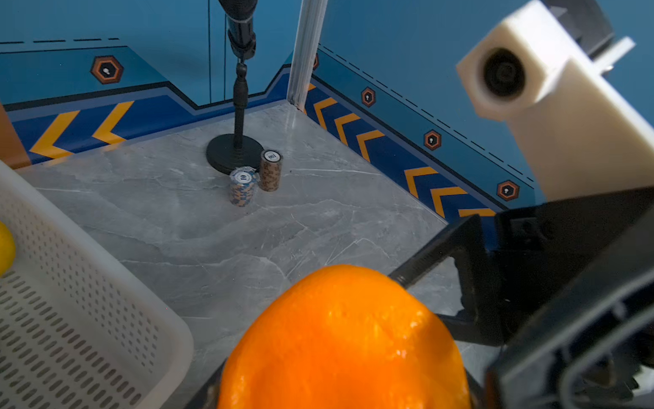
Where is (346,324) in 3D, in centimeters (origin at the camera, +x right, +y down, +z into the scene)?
(0.5, 3.0, 7.5)

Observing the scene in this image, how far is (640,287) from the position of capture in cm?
5.7

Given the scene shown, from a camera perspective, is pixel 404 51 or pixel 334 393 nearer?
pixel 334 393

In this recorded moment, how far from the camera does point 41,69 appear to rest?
431mm

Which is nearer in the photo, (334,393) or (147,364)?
(334,393)

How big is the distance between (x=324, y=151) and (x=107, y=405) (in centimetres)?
55.6

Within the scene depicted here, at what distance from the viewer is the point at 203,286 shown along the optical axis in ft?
1.32

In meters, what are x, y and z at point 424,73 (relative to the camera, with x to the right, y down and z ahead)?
(0.221, -0.273, 0.629)

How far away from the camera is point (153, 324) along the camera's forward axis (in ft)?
0.89

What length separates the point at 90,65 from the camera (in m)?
0.47

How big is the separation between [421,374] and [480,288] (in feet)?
0.34

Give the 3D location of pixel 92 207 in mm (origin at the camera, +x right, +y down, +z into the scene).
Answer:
(-344, 5, 440)

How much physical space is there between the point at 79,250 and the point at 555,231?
0.38 m

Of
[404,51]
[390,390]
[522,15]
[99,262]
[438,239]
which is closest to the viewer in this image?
[390,390]

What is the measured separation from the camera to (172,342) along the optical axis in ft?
0.85

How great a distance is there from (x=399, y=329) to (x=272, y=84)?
81.3 cm

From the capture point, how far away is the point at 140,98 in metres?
0.56

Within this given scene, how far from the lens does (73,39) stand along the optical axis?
43.9 centimetres

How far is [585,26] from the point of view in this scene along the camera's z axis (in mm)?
103

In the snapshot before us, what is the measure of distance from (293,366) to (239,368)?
0.57 inches

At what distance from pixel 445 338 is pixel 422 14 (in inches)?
26.61

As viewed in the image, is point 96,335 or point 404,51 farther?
point 404,51

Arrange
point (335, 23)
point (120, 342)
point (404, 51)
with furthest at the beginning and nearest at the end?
point (335, 23)
point (404, 51)
point (120, 342)
